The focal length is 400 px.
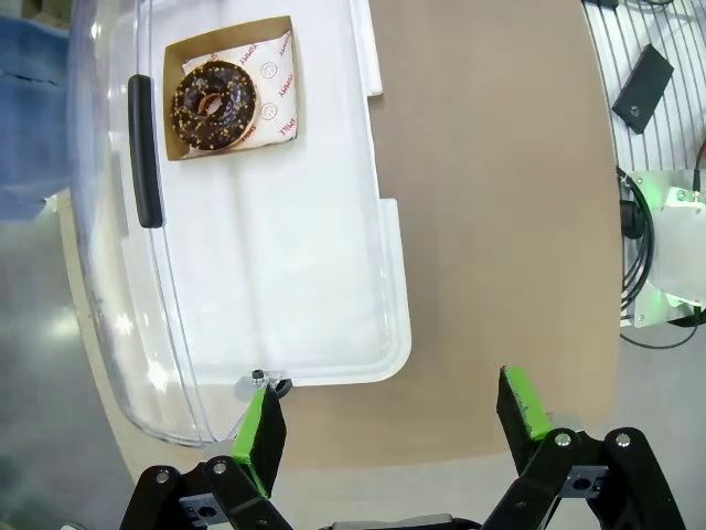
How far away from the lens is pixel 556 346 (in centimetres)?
39.6

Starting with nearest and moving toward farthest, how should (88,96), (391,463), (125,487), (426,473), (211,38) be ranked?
(88,96)
(211,38)
(391,463)
(426,473)
(125,487)

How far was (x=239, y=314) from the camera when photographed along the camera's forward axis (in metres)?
0.416

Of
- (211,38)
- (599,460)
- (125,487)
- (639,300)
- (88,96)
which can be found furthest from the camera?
(125,487)

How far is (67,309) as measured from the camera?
1.469 meters

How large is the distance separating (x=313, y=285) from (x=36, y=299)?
1.823 metres

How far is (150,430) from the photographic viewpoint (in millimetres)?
268

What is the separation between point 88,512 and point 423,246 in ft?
8.806

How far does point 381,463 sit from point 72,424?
6.543 feet

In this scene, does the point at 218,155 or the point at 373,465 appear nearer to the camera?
the point at 218,155

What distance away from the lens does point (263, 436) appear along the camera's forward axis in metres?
0.115

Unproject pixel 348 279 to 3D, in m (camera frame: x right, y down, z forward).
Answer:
(-0.004, 0.009, 0.399)

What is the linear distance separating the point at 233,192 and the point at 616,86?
558 mm

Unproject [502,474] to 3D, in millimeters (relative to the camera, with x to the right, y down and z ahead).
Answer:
(508, 685, 1162)

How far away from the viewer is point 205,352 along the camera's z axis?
427 mm

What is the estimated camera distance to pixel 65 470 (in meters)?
1.721

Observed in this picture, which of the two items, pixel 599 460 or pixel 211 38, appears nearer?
pixel 599 460

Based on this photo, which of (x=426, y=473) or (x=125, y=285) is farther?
(x=426, y=473)

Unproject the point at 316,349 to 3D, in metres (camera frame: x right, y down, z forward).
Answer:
(-0.037, 0.082, 0.412)

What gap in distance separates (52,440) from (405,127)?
2462 mm

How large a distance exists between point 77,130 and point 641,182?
65.9 centimetres

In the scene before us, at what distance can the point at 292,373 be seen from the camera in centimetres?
41.1

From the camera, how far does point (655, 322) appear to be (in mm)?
490
